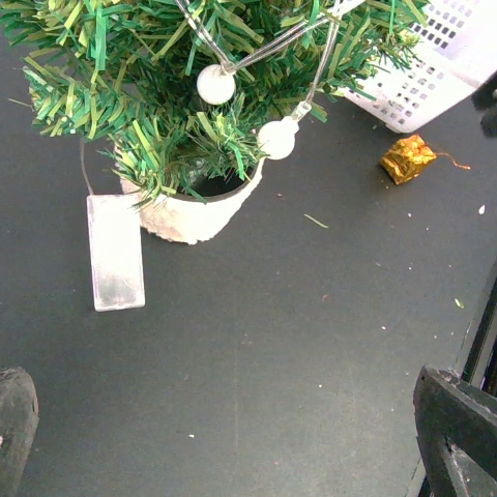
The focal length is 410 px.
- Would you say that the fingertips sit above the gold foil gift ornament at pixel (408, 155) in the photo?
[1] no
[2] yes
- 1
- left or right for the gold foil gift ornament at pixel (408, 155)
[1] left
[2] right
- 2
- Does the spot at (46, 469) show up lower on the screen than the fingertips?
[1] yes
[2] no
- 1
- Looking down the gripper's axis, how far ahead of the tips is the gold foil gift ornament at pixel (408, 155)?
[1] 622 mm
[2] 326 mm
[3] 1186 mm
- 2
